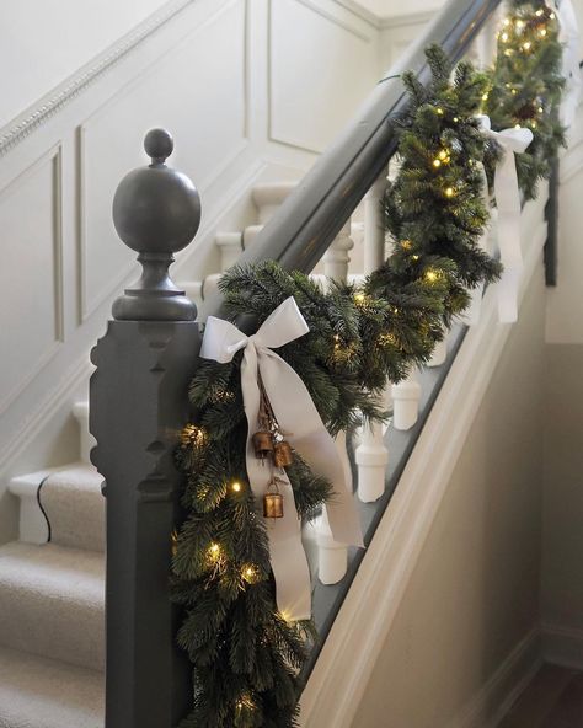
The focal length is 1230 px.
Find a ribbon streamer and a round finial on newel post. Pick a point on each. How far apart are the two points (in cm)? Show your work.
Ribbon streamer: at (299, 439), depth ≈ 186.8 cm
Round finial on newel post: at (155, 233), depth ≈ 178.3 cm
Gap in the image plane ≈ 36.8 cm
Depth gap = 186.8 - 178.3 = 8.5 cm
Distance = √(gap in the image plane² + depth gap²) = √(36.8² + 8.5²) = 37.8 cm
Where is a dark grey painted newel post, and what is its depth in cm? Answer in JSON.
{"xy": [144, 439], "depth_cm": 177.7}
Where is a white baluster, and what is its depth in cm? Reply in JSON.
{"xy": [325, 538], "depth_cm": 227.2}
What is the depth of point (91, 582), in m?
2.74
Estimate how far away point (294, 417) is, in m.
1.83
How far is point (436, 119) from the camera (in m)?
2.25
